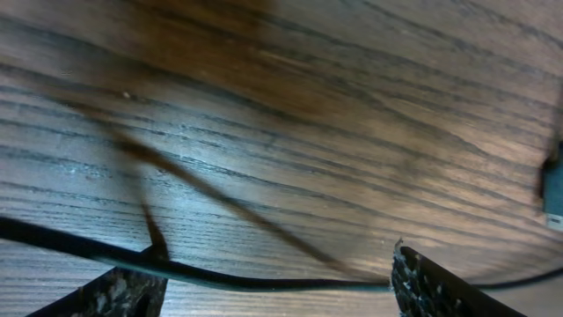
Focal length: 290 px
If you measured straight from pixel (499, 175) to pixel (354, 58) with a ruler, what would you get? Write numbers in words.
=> eight centimetres
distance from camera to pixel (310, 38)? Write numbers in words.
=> seven centimetres
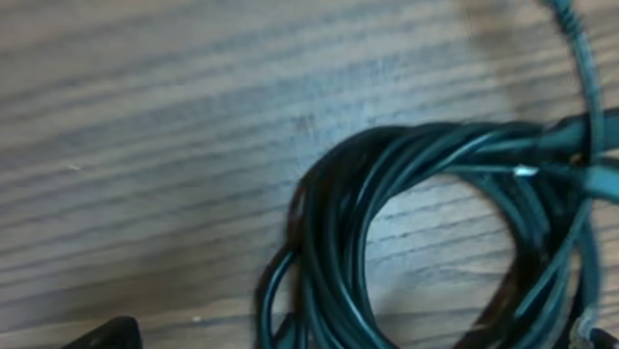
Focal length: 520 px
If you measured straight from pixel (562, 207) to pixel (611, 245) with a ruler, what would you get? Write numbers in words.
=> four centimetres
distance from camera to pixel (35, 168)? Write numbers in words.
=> seventeen centimetres
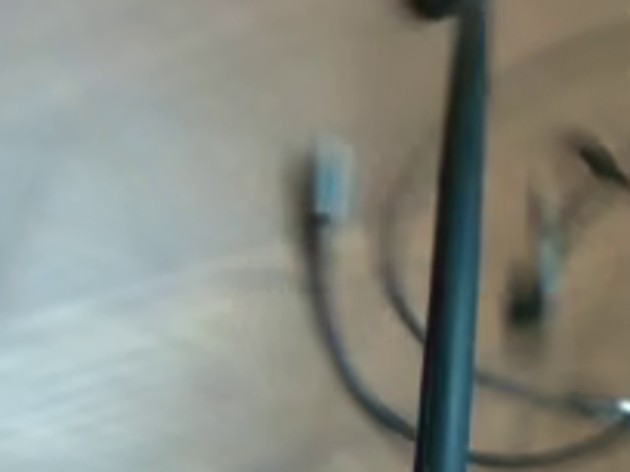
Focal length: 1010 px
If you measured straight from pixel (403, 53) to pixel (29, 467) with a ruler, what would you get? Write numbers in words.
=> twenty-two centimetres
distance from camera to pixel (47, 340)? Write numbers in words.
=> thirty-four centimetres
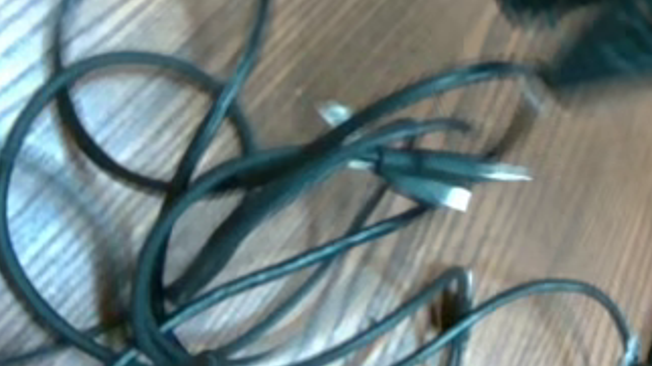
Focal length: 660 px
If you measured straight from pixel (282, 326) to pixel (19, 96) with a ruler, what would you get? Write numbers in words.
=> twelve centimetres
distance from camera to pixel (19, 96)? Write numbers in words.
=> twenty-two centimetres
